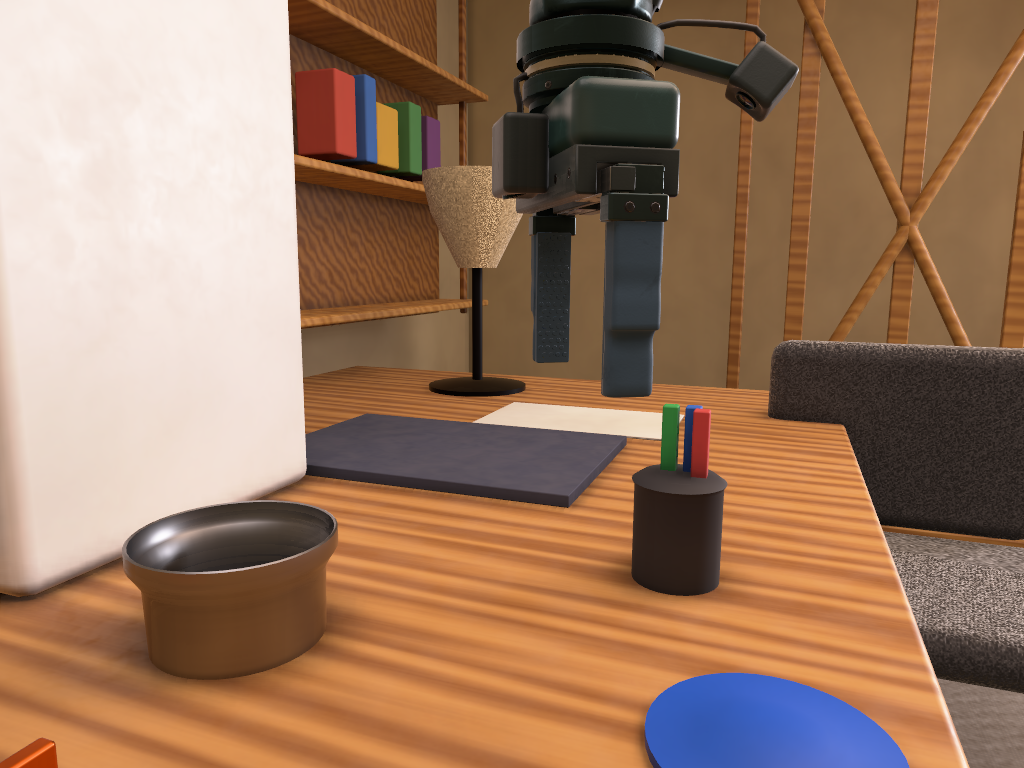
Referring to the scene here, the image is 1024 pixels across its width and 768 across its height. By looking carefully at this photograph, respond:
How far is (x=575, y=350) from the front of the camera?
12.315 feet

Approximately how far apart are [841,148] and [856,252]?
1.515 ft

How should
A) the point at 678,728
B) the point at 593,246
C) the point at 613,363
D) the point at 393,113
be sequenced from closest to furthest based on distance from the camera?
the point at 613,363, the point at 678,728, the point at 393,113, the point at 593,246

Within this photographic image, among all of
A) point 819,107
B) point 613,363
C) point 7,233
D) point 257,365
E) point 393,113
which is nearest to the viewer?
point 613,363

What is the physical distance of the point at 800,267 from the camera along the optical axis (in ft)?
9.385

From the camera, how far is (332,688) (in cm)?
55.3

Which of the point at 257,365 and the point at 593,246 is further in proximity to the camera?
the point at 593,246

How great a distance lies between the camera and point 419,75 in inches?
96.96

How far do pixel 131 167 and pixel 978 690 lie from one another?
2.179 m

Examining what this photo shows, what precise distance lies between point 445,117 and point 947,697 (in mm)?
3058

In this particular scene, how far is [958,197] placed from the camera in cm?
306.1

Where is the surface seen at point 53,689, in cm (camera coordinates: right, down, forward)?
(-34.9, 23.3, 55.0)

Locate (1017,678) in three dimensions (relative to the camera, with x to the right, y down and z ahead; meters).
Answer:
(0.732, 0.426, 1.046)

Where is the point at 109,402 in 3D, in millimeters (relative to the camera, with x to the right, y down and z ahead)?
(-422, 19, 756)

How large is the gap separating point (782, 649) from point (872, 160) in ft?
8.512

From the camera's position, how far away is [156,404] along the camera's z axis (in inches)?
32.03

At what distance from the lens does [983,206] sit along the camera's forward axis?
9.955ft

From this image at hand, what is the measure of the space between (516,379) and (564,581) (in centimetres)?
137.5

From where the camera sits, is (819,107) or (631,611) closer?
(631,611)

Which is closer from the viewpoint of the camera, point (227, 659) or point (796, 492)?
point (227, 659)

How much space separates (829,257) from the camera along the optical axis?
3.269 meters

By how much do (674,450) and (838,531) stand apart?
30.0 cm

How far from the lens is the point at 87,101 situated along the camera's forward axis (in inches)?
28.03
